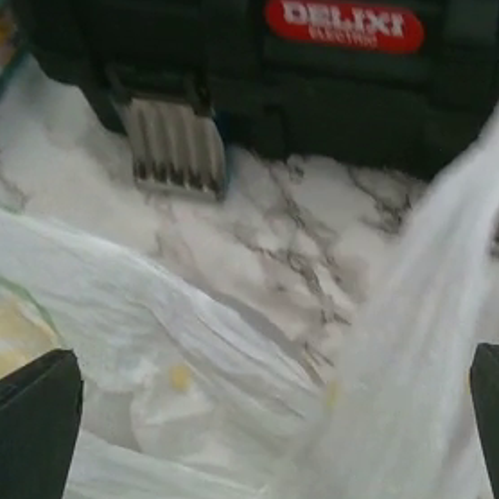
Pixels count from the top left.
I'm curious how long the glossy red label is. about 7.8 centimetres
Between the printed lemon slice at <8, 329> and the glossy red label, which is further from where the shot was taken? the glossy red label
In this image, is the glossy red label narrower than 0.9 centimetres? no
